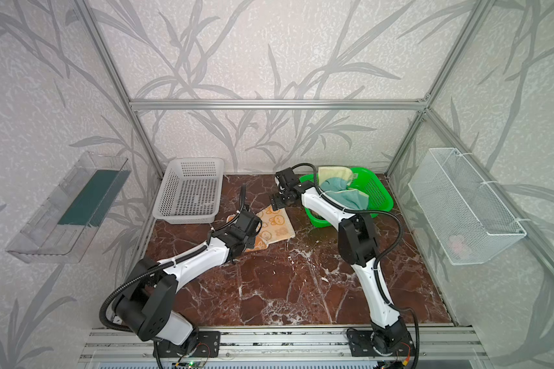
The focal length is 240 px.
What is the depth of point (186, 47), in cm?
82.8
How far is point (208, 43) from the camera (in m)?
0.819
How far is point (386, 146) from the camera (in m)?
1.166
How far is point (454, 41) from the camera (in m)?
0.810
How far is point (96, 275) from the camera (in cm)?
81.0
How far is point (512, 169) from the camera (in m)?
0.660
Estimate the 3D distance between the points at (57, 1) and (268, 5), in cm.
58.8
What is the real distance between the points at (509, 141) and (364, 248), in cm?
51.9
